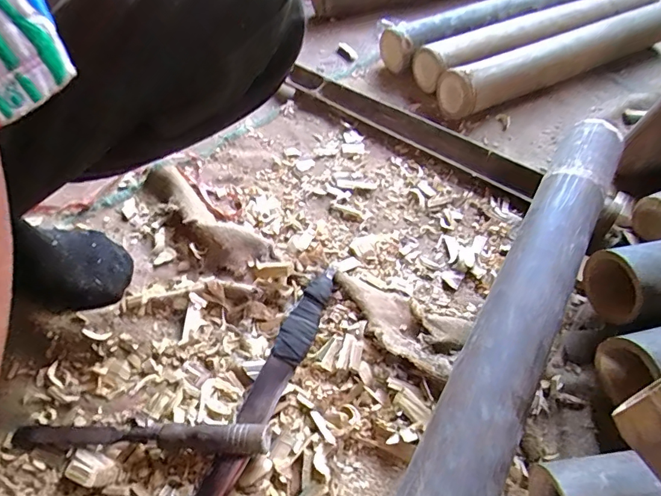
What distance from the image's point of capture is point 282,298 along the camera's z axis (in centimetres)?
51.9

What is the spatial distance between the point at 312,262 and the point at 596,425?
33.1cm

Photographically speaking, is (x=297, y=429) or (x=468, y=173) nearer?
(x=297, y=429)

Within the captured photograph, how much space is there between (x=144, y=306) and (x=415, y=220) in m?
0.34

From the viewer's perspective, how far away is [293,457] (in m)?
0.42

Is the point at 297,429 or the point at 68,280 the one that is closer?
the point at 297,429

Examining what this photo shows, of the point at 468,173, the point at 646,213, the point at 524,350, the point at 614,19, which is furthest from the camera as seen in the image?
the point at 614,19

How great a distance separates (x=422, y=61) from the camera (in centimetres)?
71.6

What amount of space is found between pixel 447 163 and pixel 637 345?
0.33 m

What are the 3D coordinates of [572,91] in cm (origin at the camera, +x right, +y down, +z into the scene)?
(39.3, -25.4, 73.1)

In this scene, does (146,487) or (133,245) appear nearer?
(146,487)

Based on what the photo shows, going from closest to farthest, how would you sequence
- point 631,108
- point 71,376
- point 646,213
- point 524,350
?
point 524,350
point 71,376
point 646,213
point 631,108

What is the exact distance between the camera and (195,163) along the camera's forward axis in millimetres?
650

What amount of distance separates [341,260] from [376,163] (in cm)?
17.6

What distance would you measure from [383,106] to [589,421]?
0.49 metres

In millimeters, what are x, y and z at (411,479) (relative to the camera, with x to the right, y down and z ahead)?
(57, 163, 317)

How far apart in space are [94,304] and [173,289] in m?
0.08

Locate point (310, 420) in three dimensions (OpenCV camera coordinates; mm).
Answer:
(-19, 168, 443)

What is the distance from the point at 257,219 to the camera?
1.927 feet

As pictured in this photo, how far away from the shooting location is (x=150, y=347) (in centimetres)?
48.7

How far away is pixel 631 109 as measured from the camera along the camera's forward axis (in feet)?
2.31

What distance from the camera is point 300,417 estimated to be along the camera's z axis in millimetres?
446

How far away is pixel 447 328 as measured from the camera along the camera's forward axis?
492 millimetres
